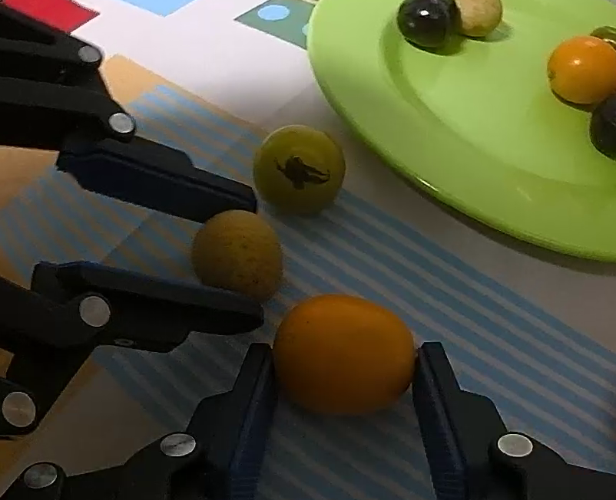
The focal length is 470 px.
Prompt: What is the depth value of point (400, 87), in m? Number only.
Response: 0.182

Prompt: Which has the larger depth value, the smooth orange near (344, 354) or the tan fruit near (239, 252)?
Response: tan fruit

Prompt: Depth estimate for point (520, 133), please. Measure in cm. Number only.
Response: 17.6

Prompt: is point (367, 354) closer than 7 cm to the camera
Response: No.

